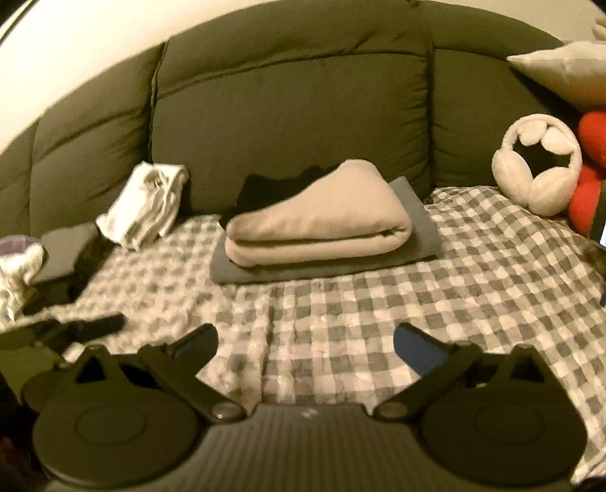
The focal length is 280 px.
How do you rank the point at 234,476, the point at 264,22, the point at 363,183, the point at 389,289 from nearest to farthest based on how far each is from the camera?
the point at 234,476, the point at 389,289, the point at 363,183, the point at 264,22

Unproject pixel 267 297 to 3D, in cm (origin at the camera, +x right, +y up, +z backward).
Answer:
(-4.8, -4.1, -32.2)

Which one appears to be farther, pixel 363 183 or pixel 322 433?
pixel 363 183

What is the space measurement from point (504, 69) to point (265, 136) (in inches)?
20.28

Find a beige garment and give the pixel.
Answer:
(325, 222)

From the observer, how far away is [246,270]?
0.330 meters

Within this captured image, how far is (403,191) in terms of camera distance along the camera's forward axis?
0.369m

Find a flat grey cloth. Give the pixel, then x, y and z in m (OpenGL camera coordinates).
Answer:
(416, 242), at (0.127, 0.022, -0.318)

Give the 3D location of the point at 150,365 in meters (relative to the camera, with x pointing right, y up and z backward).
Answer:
(-0.048, -0.031, -0.071)

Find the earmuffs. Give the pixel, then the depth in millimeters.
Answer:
[538, 166], 361 millimeters

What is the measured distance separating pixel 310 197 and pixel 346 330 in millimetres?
154

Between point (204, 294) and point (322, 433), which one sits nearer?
point (322, 433)

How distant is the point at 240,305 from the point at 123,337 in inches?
6.22

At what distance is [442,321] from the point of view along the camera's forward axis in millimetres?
255

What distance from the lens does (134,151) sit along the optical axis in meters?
0.529

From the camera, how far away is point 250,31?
42.5 cm

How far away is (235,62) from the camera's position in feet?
1.485

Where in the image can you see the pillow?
(567, 72)

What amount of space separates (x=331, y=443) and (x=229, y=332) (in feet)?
0.837

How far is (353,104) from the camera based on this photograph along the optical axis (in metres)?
0.427

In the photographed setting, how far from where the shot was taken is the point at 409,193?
1.190 ft
